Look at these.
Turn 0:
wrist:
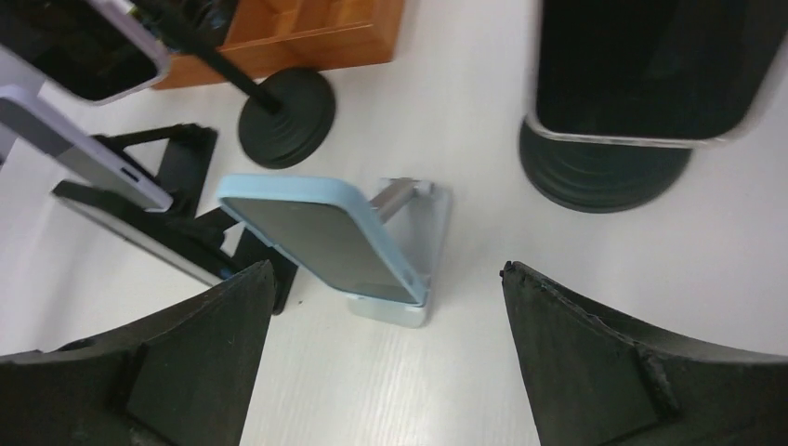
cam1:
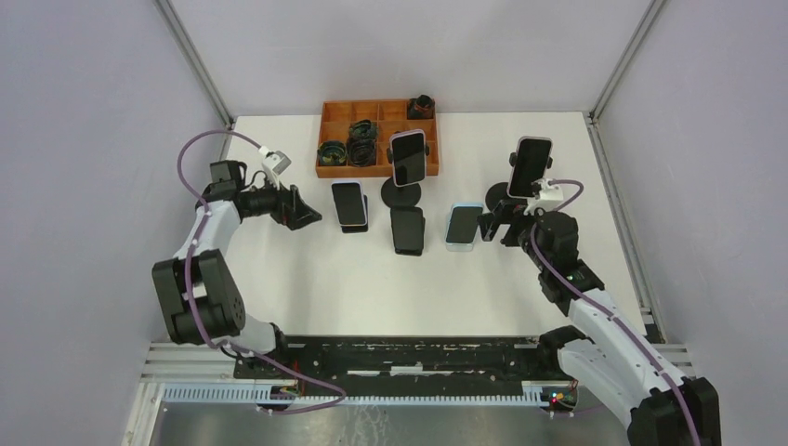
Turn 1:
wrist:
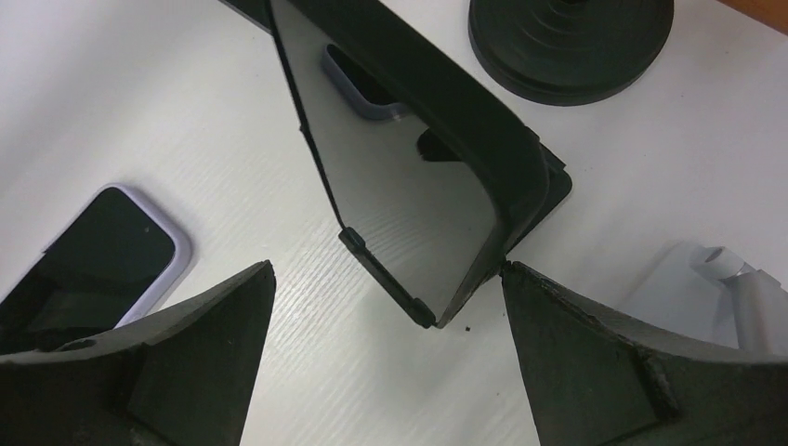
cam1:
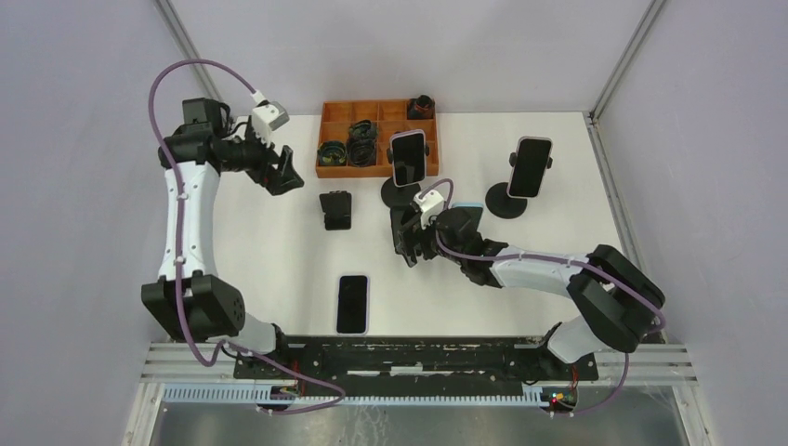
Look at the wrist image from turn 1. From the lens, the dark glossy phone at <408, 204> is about 105 mm away.
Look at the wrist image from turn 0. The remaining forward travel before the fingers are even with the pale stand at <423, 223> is 115 mm.
